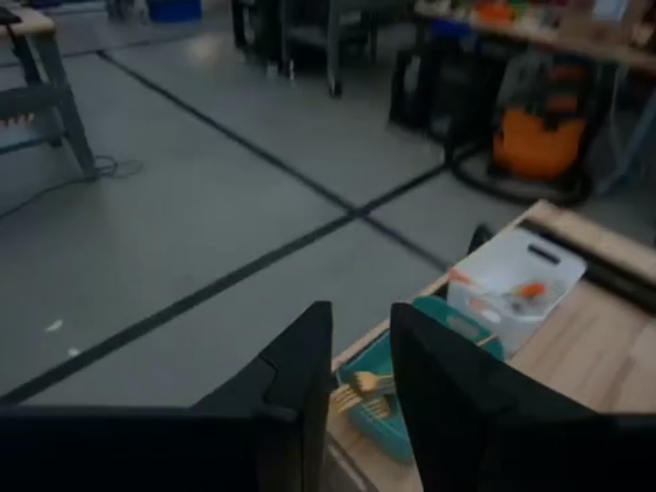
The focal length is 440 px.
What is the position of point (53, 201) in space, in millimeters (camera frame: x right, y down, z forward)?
(-1449, -235, 2325)

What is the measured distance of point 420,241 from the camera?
220.0 centimetres

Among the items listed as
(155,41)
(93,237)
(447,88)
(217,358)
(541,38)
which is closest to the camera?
(217,358)

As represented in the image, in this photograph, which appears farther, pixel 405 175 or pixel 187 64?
pixel 187 64

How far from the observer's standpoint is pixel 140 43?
14.899ft

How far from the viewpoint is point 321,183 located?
2581 millimetres

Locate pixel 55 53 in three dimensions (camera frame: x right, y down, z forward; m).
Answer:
(-1.293, -0.910, 2.086)

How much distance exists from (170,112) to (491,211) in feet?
7.763

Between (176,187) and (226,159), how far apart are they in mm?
412

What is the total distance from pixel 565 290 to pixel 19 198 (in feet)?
8.509

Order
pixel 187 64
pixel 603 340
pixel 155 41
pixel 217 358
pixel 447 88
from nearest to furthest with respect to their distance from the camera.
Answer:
pixel 603 340 → pixel 217 358 → pixel 447 88 → pixel 187 64 → pixel 155 41

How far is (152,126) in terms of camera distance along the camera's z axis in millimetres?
3075

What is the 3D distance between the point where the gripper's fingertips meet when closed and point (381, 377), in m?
0.459

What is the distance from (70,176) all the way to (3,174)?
0.372 meters

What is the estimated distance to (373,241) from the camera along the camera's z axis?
7.165 ft

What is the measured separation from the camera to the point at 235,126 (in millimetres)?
3132

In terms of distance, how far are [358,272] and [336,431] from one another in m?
1.469

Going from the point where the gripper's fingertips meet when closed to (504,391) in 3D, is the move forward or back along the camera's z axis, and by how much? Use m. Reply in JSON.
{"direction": "back", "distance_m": 0.046}

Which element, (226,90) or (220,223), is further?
(226,90)

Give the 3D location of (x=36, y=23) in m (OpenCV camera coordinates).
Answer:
(-1.281, -0.975, 1.932)

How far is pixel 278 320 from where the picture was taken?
176.3 centimetres

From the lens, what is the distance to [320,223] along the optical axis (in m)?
2.280

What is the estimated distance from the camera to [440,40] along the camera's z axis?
125.49 inches

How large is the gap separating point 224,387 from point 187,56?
4.760 metres

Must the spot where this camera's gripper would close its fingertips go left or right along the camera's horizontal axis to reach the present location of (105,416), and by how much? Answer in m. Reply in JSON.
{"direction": "left", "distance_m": 0.029}

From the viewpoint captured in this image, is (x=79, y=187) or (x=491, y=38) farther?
(x=491, y=38)

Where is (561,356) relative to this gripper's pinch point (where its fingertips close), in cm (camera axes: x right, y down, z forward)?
(33.6, 14.3, 54.2)
